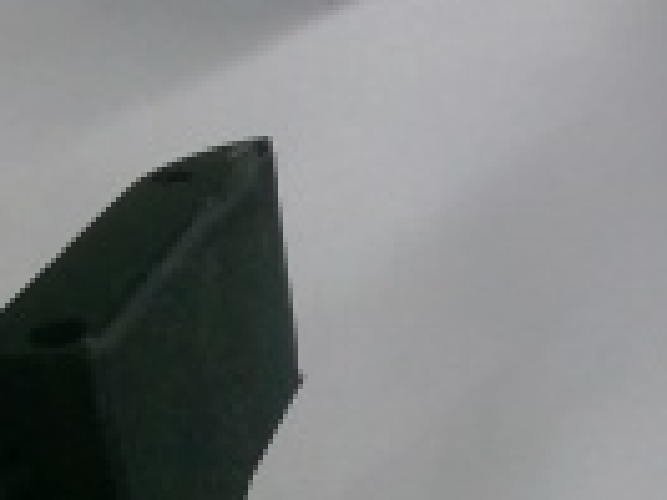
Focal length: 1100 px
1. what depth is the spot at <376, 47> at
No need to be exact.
20 cm
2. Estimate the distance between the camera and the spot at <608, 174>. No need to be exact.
19 cm
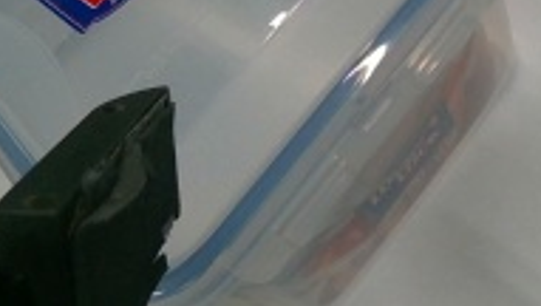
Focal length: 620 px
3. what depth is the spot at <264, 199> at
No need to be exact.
12 cm
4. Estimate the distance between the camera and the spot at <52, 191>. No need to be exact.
7 cm
